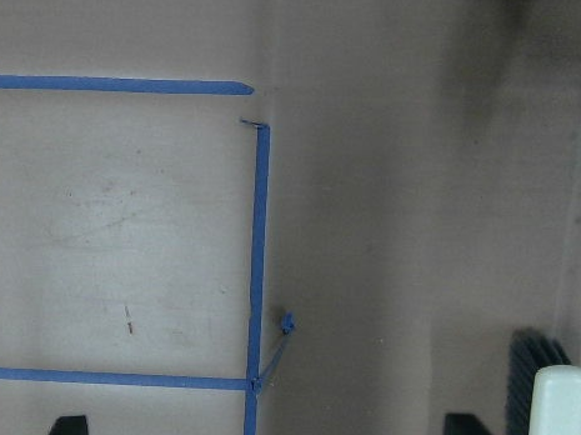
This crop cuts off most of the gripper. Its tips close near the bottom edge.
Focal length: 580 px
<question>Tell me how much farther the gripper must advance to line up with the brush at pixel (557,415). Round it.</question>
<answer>roughly 24 cm</answer>
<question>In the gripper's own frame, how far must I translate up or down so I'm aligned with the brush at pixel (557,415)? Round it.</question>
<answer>11 cm down</answer>
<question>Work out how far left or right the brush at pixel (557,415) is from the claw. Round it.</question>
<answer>22 cm right</answer>
